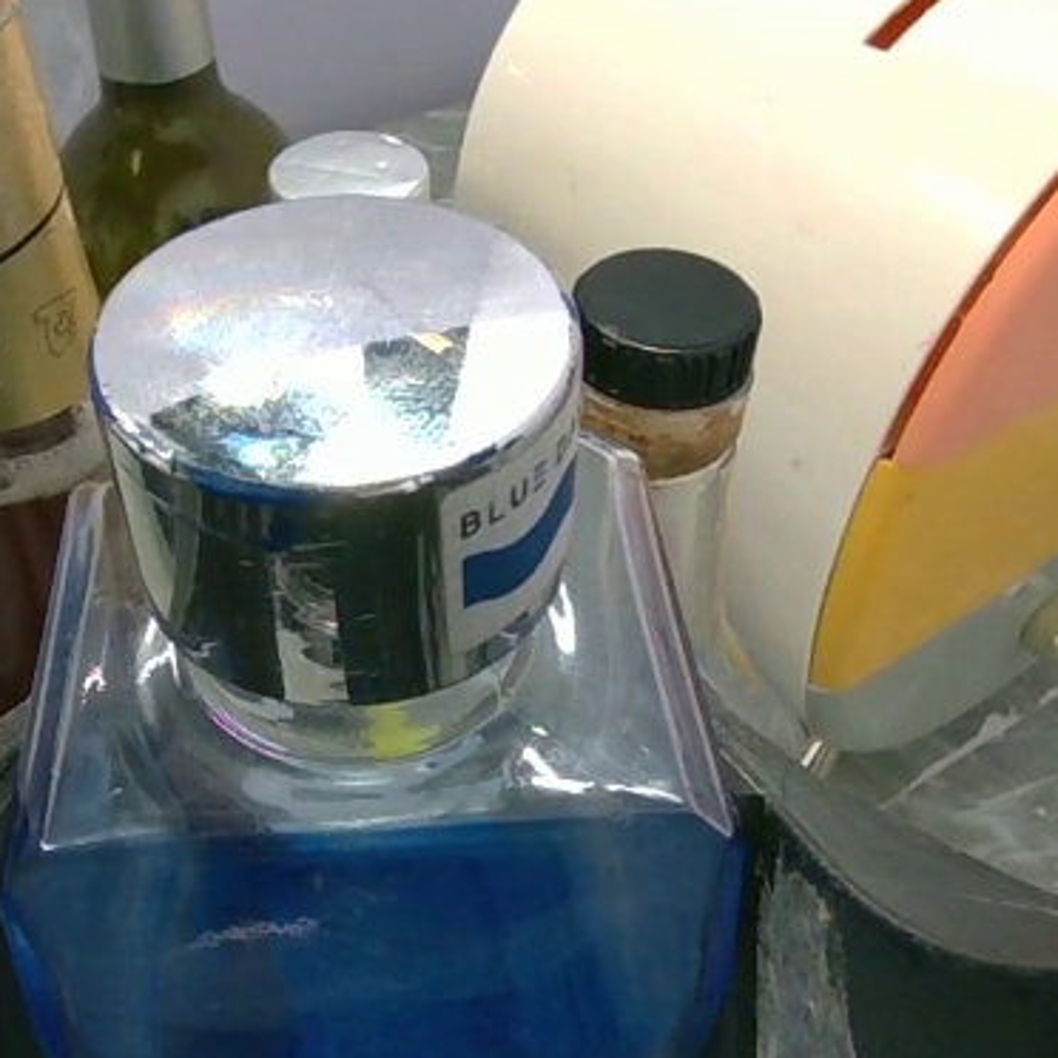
Query: Relative to the blue bottle at x=373, y=863, tell me if the green bottle at x=174, y=143 is right or left in the image.
Result: left
Query: Which way must the silver cap at x=342, y=337 move to reach the green bottle at x=174, y=143, left or right?
Result: left
Query: To reach the blue bottle at x=373, y=863, which is stationary, would the green bottle at x=174, y=143 move closer to the camera or farther from the camera?
Result: closer
Query: The gripper's maximum opening is 6 cm. Is the silver cap at x=342, y=337 too wide to go between the fingers?
Result: no
Query: Which direction in the image, down or up, should the silver cap at x=342, y=337 be moved toward the blue bottle at x=373, y=863?
Result: down
Query: The silver cap at x=342, y=337 stays put while the green bottle at x=174, y=143 is moved to it. Is that move closer to the camera or farther from the camera?
Result: closer
